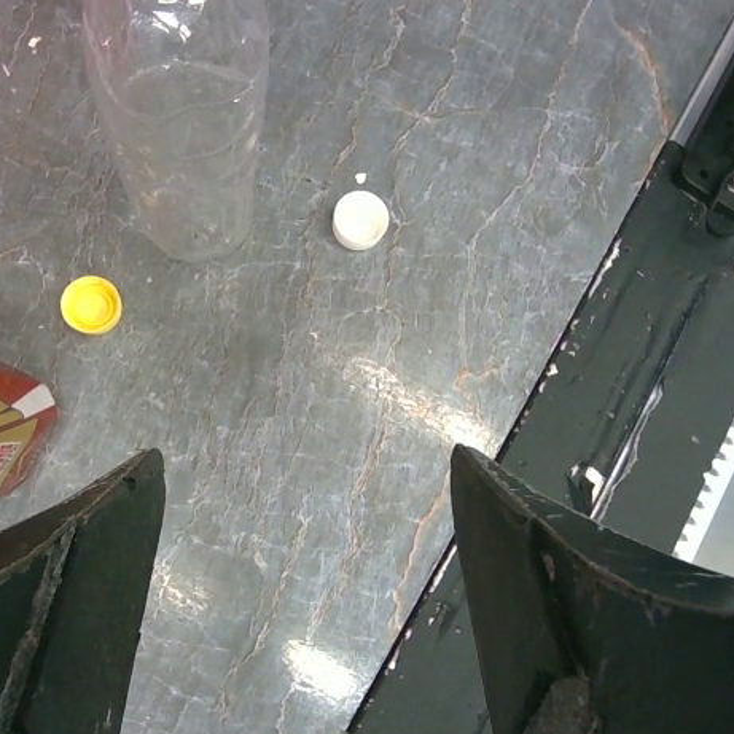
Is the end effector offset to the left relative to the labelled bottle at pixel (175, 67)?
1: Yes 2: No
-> 2
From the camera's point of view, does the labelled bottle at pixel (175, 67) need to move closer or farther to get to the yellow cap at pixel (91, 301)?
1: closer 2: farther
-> 2
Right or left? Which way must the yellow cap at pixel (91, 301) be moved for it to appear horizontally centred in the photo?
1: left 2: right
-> 2
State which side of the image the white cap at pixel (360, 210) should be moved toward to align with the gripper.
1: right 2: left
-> 2
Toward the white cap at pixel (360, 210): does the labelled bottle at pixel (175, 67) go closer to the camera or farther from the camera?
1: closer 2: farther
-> 2
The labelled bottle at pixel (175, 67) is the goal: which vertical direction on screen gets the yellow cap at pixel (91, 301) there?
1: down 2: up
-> 2
